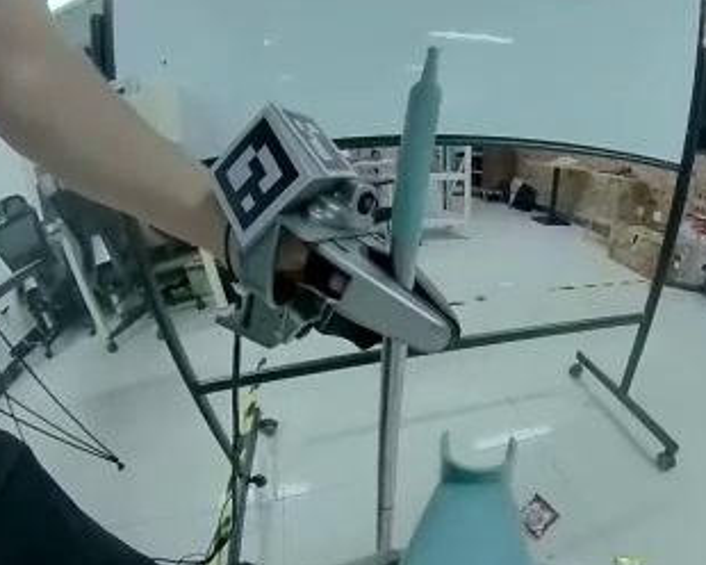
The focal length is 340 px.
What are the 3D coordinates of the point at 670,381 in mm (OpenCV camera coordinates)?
(1269, 329, 963)

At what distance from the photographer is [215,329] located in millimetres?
2100

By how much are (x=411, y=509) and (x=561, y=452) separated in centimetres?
49.2

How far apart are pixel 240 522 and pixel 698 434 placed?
1.467m

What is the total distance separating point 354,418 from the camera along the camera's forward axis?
114.0cm

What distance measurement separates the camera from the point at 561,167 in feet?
11.861

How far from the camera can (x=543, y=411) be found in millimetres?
980

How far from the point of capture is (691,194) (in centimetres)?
210.6

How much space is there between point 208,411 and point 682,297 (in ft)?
8.817

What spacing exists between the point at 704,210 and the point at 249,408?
3473mm

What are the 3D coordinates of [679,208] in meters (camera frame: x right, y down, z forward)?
(0.793, -0.258, 0.649)

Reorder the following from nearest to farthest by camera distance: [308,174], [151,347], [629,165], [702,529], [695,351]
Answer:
[308,174] → [702,529] → [695,351] → [151,347] → [629,165]

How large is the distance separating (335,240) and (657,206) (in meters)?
3.683

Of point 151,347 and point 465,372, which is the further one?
point 151,347

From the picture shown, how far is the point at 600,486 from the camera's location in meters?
0.648

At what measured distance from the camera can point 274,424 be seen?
3.739ft

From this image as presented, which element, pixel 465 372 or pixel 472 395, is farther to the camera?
pixel 465 372

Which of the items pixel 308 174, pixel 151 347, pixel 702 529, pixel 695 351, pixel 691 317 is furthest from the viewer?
pixel 151 347

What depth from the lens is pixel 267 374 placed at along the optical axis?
0.782m

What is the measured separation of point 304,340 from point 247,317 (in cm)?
150.6

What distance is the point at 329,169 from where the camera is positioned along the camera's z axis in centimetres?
23.8

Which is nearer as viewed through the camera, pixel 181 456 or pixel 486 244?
pixel 181 456

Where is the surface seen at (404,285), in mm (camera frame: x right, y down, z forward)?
(34, 2, 239)
